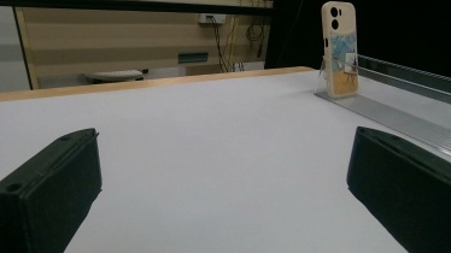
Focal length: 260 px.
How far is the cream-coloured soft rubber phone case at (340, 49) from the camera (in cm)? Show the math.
Physical size ≈ 16.9 cm
Endpoints: (337, 1), (343, 96)
Apparent size = √((343 - 337)² + (96 - 1)²) = 95 px
Distance from the camera = focal length · physical size / apparent size = 260 · 16.9 / 95 = 46.3 cm
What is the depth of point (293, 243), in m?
0.193
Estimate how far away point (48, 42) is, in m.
1.263
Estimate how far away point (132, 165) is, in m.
0.263
